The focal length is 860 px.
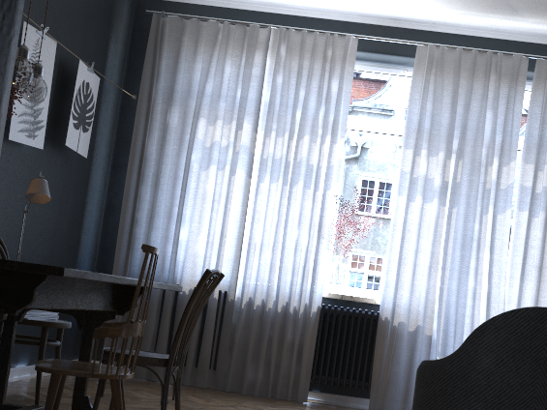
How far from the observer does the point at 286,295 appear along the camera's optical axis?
6374 millimetres

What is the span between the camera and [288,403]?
6.08m

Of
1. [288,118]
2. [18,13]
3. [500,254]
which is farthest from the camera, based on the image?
[288,118]

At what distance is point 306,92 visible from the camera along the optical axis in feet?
21.3

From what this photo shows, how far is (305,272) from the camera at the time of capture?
632 centimetres

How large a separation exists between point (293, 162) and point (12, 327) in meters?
2.80

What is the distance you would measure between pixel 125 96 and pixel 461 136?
263cm

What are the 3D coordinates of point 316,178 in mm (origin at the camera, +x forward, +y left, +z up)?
(6411, -319, 196)

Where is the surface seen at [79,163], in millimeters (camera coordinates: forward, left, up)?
(6230, 1362, 284)

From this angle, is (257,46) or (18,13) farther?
(257,46)

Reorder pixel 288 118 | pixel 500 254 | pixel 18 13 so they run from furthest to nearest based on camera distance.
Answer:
pixel 288 118 → pixel 500 254 → pixel 18 13

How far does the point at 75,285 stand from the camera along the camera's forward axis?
140 inches

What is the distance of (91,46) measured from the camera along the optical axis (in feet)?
20.4

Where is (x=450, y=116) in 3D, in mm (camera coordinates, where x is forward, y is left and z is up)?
(6355, -1315, 657)

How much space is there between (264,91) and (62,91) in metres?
1.54

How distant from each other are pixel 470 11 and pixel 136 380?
3645 millimetres

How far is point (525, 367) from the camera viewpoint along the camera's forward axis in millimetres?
2774

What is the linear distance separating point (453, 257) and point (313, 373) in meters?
1.35

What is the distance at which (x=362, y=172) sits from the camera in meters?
6.81

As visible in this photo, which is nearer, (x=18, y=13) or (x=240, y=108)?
(x=18, y=13)

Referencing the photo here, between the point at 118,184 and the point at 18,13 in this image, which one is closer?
the point at 18,13

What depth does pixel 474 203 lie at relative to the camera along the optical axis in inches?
245

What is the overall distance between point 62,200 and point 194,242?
1.03m
